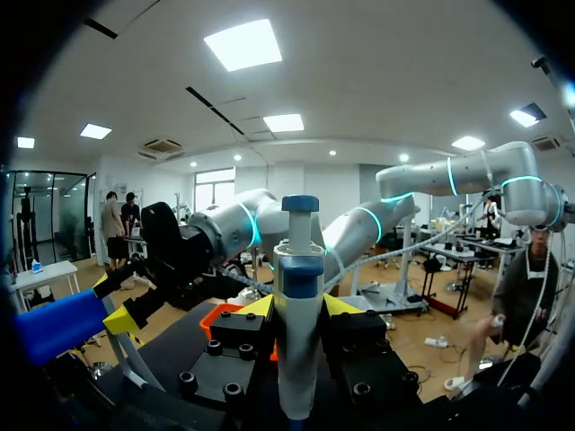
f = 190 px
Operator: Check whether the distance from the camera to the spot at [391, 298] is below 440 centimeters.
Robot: Yes.
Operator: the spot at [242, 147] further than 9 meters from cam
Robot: No.
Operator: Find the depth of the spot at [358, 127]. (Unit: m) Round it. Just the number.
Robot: 2.95
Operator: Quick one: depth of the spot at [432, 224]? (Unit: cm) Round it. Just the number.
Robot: 435
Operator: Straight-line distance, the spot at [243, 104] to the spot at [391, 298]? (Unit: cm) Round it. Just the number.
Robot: 321
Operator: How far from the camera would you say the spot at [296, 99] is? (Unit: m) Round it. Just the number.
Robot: 2.15
